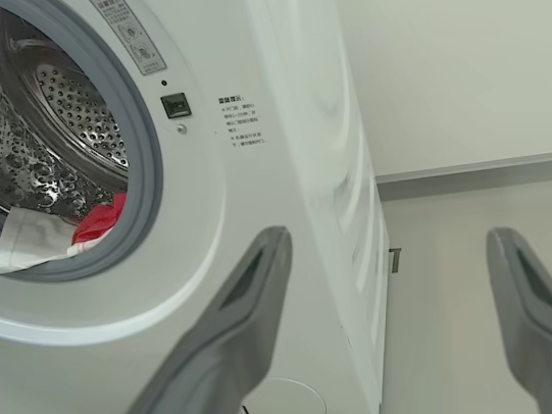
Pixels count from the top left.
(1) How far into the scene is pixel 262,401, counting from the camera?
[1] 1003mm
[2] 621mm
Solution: 2
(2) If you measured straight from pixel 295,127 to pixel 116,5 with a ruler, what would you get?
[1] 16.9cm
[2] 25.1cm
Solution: 1
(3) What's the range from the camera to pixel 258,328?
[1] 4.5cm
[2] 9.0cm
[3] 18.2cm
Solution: 2
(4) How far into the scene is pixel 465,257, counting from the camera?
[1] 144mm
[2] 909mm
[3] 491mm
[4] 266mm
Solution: 2
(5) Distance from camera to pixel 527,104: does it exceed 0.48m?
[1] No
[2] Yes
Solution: 2
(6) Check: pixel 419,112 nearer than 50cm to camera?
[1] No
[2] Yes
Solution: 1
